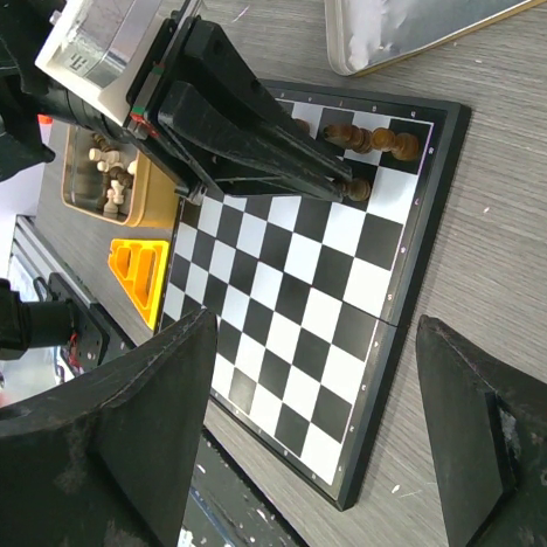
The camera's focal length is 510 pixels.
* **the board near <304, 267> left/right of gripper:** left
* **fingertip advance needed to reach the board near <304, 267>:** 6 in
